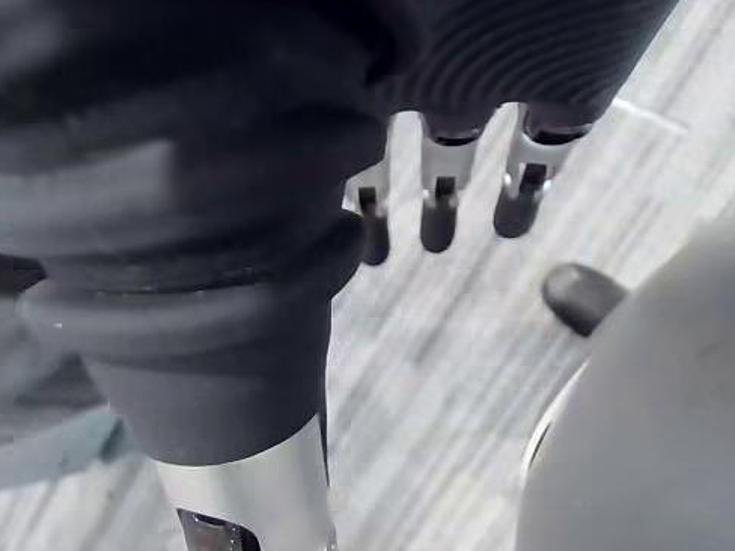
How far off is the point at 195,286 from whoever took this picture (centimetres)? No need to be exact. 6 cm
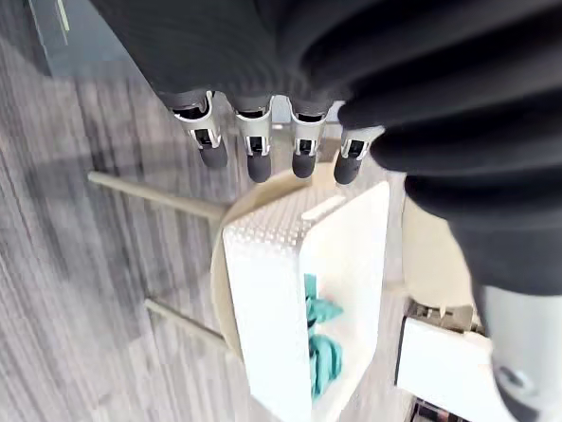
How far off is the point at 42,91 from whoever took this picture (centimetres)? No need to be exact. 55 cm
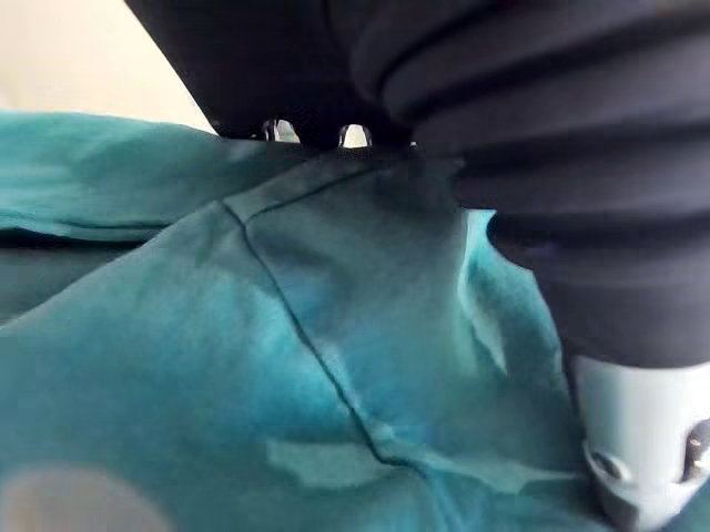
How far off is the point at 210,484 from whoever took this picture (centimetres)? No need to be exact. 11 cm
